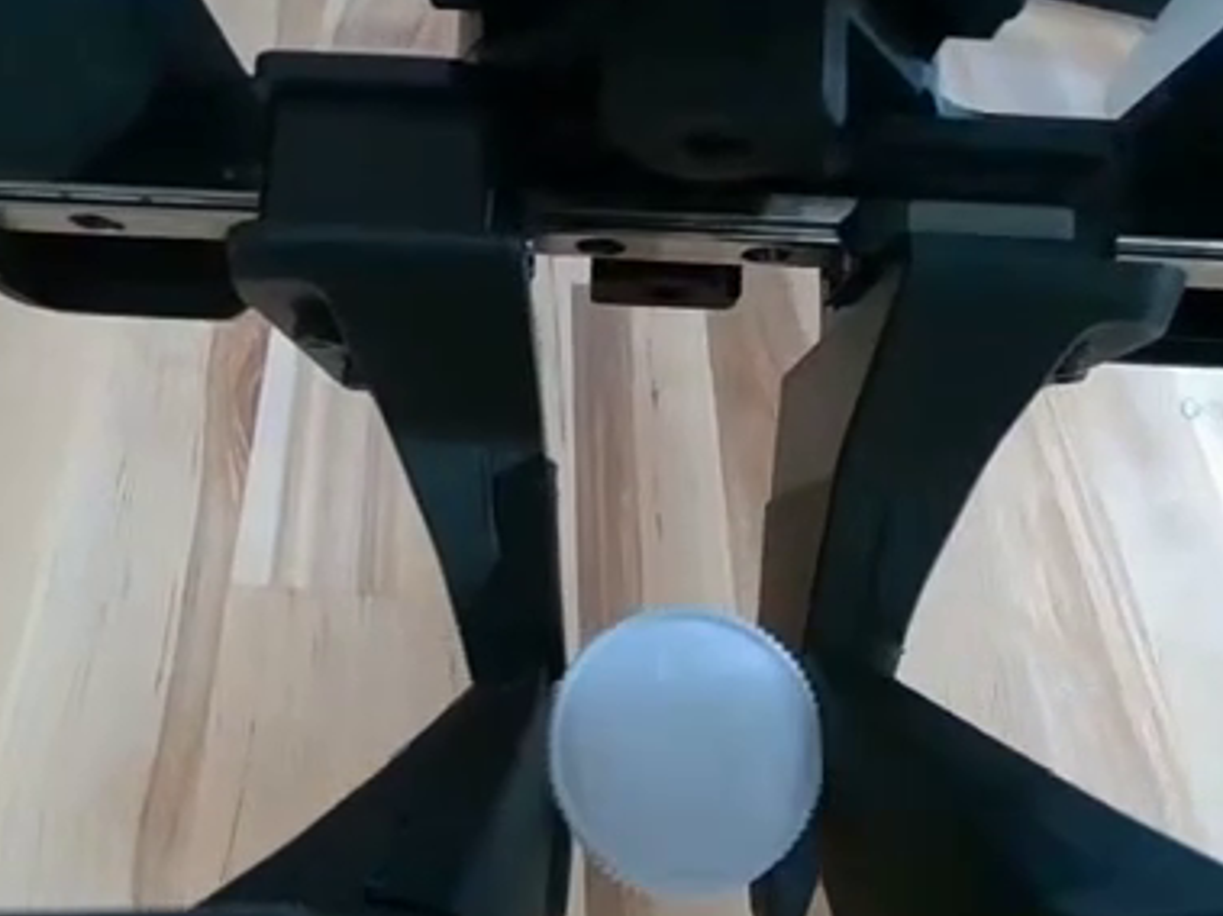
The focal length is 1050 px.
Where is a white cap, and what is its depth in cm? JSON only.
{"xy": [682, 711], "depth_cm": 9.6}
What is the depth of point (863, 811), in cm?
8.3
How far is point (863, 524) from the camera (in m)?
0.125
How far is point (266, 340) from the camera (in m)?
0.293
